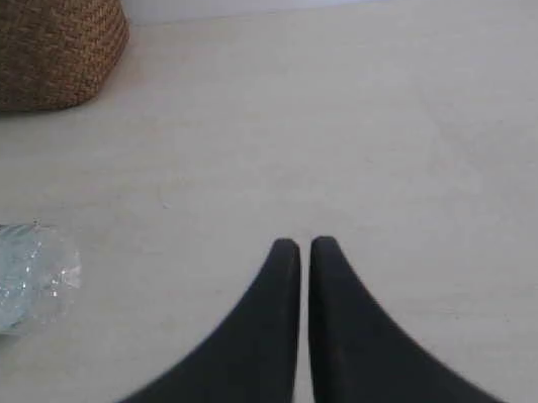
<question>Which horizontal and vertical shift centers the end effector on the wicker basket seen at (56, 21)?</question>
<answer>0.224 metres left; 0.014 metres up</answer>
<question>Looking at the gripper, is the bottle off to its left or its right?</question>
<answer>left</answer>
<question>Along the approach axis, how far is the wicker basket ahead of the jaws?</question>
<answer>0.368 metres</answer>
<question>Tell me how much farther the gripper must advance to line up with the bottle.</question>
<answer>0.149 metres</answer>
